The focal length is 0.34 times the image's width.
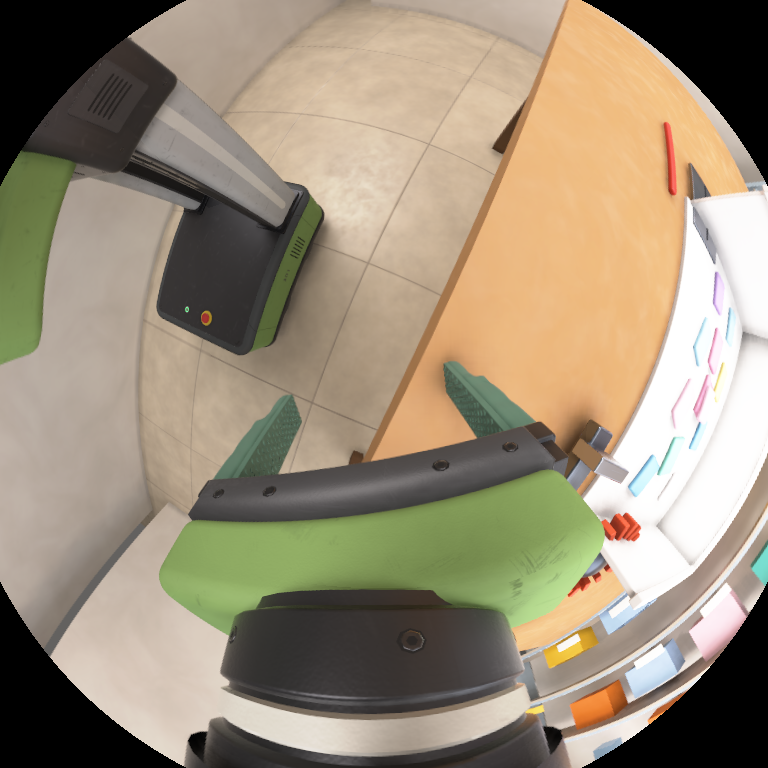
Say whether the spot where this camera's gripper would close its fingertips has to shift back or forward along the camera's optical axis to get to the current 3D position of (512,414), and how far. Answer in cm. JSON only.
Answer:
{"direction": "back", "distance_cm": 8.6}

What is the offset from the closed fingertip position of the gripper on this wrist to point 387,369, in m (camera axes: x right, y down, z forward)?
(0.024, -0.063, 0.821)

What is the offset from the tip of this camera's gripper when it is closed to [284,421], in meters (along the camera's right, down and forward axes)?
(-0.053, 0.017, -0.027)

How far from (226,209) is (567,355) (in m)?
0.929

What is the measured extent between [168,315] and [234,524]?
1004 millimetres

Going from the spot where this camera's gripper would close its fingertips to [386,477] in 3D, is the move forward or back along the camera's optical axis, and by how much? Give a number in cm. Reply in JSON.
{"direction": "back", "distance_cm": 11.9}

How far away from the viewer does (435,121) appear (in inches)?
26.87

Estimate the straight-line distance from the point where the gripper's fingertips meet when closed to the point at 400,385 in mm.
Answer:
44

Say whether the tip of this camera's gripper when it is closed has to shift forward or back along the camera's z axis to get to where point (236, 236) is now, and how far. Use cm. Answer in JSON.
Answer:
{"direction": "forward", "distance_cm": 42.9}

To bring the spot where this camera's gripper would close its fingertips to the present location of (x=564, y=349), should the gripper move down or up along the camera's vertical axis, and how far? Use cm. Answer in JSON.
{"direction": "up", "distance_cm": 3.5}

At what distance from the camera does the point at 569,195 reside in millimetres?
137

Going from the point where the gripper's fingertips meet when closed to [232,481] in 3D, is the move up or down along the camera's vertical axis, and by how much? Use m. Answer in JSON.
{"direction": "down", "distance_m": 0.026}

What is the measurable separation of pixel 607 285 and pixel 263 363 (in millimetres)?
1103

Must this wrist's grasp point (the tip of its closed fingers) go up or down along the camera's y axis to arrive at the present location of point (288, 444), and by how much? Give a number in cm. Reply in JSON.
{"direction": "down", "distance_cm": 3.1}

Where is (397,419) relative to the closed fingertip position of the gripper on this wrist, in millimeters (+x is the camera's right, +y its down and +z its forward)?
(21, 20, 10)

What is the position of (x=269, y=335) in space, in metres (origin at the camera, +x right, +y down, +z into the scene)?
(-0.399, -0.169, 0.838)

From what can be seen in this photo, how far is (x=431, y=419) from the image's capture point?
0.640 ft

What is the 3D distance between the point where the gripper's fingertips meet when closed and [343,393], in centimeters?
86.8

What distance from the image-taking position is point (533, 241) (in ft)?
0.501

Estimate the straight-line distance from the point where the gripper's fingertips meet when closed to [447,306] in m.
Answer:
0.083
